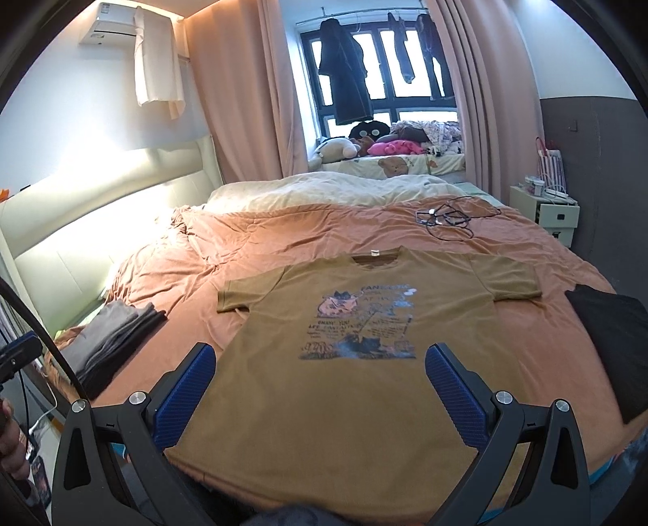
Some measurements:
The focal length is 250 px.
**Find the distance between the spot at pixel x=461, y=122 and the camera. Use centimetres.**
135.2 cm

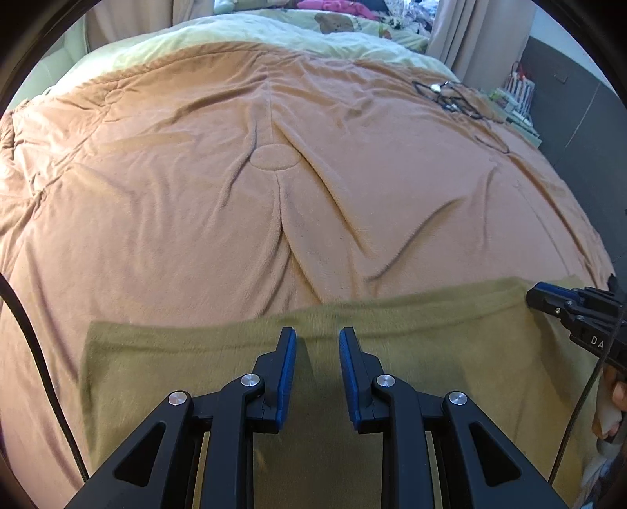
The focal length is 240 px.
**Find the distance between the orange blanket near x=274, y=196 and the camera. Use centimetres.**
19.1 cm

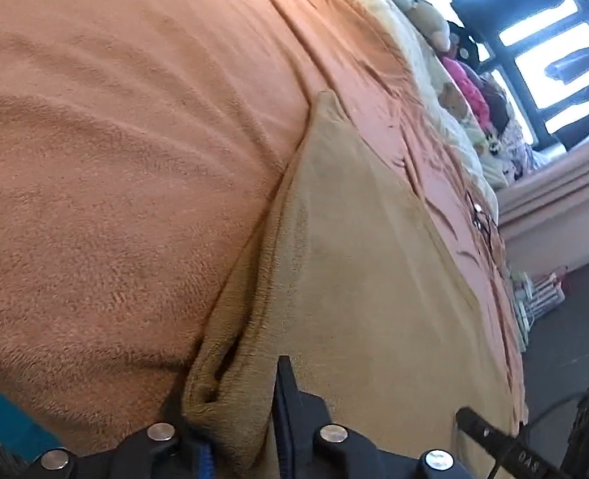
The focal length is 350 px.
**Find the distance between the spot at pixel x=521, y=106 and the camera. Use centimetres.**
197.9 cm

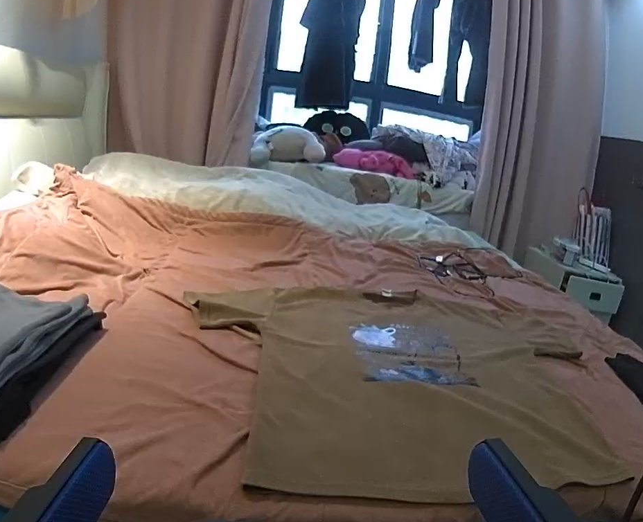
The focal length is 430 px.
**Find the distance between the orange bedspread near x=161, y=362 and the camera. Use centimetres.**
56.7 cm

